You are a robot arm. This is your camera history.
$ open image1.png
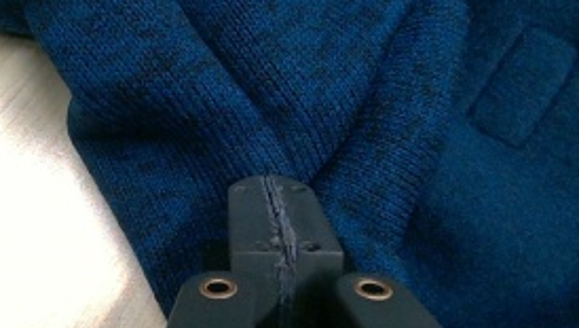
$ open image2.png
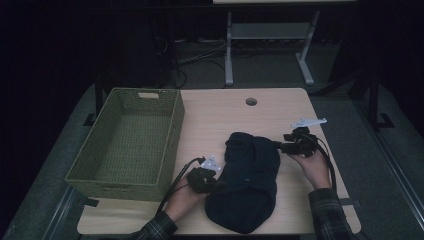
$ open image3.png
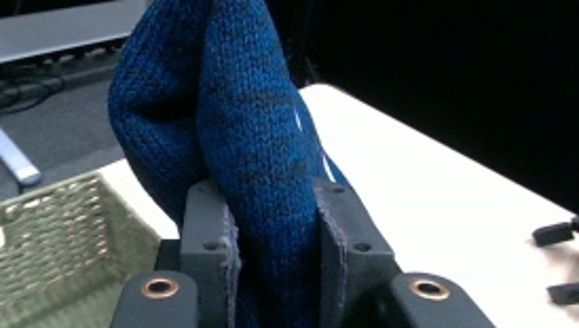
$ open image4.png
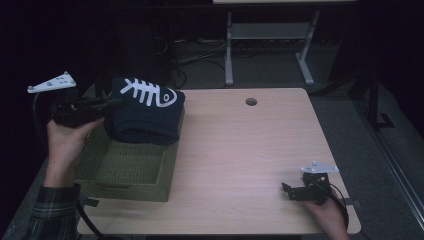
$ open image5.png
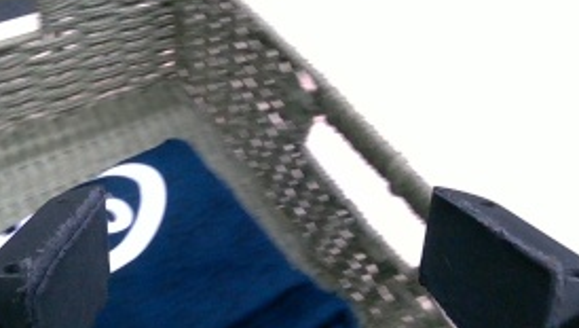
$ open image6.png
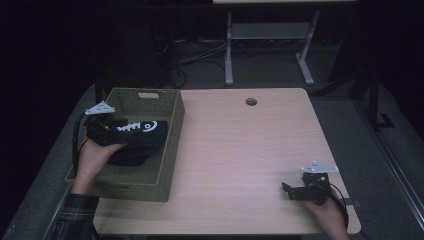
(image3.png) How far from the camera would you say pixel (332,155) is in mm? 681
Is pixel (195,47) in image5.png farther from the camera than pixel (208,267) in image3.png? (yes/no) Yes.
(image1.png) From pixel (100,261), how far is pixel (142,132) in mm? 34
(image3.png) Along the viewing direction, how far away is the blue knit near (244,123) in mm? 89
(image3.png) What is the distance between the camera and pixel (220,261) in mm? 76
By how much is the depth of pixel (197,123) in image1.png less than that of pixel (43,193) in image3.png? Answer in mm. 250
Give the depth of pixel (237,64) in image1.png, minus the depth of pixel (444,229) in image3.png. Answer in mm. -487
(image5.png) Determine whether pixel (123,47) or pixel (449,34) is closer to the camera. pixel (123,47)
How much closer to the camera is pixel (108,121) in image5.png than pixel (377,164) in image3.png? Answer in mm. 371
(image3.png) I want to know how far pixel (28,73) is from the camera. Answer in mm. 1967
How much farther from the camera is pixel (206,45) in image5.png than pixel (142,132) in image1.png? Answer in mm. 195
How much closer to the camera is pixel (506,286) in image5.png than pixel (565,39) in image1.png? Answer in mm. 98
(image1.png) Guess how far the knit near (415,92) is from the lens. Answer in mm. 128
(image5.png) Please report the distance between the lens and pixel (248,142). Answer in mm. 292
